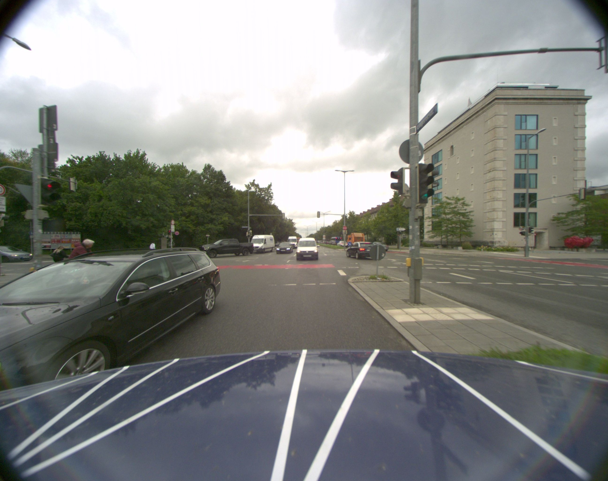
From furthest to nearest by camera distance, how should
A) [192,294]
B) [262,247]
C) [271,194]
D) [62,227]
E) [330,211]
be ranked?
[330,211], [271,194], [62,227], [262,247], [192,294]

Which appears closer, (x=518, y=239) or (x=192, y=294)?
(x=192, y=294)

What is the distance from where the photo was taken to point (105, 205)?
84.3 ft

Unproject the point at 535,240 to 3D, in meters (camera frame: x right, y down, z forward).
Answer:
(34.73, -0.40, 32.24)

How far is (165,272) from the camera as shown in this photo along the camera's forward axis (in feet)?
12.1

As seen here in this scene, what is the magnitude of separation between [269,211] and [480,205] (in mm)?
36431

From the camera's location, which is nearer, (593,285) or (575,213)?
(593,285)

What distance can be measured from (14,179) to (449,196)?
2613 inches

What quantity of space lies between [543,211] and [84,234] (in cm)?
6392

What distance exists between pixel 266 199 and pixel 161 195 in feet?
59.4

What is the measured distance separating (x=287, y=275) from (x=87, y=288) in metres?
7.51

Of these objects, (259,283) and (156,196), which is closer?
(259,283)

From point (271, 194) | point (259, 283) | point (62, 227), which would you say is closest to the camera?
point (259, 283)

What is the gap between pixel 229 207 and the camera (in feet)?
138

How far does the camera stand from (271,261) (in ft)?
57.7

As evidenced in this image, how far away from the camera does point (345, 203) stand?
33962 mm

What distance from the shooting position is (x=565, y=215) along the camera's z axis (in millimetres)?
29798

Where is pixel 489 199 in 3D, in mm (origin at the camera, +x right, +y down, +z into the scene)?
(27628, -6399, 31986)

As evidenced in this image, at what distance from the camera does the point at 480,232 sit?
33577 mm

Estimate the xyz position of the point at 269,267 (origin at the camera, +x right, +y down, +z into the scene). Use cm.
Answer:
(-227, 157, 1354)

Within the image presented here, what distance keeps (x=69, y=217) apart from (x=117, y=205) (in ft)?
15.9

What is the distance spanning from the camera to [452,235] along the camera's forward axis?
112 feet

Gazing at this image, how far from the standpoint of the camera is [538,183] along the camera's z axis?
31.0 meters
